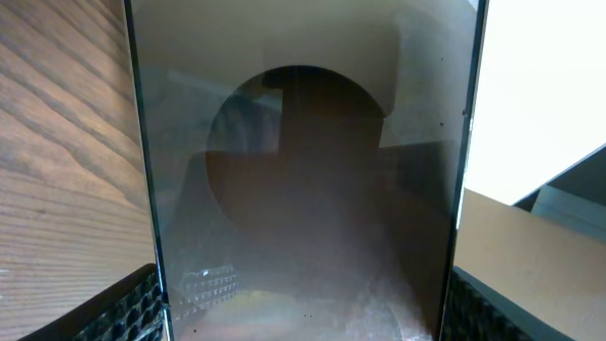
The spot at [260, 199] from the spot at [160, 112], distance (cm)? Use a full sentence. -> As the crow flies, the spot at [260, 199] to the spot at [160, 112] is 3.0 centimetres.
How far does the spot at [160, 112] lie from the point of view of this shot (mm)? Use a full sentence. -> The distance between the lens and the spot at [160, 112] is 74 millimetres.
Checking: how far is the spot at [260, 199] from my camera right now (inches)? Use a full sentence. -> The z-distance from the camera to the spot at [260, 199] is 3.2 inches.
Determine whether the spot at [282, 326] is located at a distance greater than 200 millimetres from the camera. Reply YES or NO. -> NO
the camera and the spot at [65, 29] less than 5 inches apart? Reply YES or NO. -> NO
